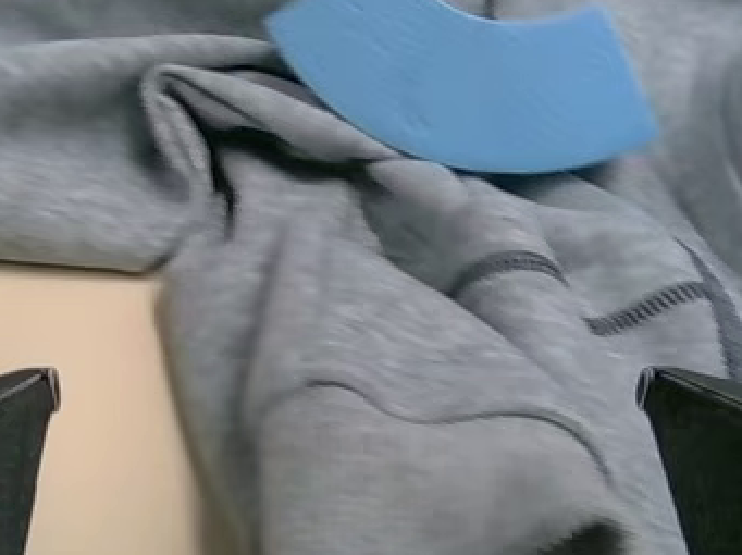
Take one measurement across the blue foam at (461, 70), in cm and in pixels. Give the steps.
Actual span ≈ 13.6 cm
Edge pixels: (269, 19), (655, 122)
Span in pixels = √((655 - 269)² + (122 - 19)²) = 400 px
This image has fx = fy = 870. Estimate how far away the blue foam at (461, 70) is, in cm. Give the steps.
Distance = focal length × actual span / span in pixels = 870 × 13.6 / 400 = 29.6 cm
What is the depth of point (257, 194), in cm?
27.7
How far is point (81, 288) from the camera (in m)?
0.267
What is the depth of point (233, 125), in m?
0.289
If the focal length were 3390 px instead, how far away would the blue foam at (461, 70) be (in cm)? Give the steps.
Distance = focal length × actual span / span in pixels = 3390 × 13.6 / 400 = 115.3 cm
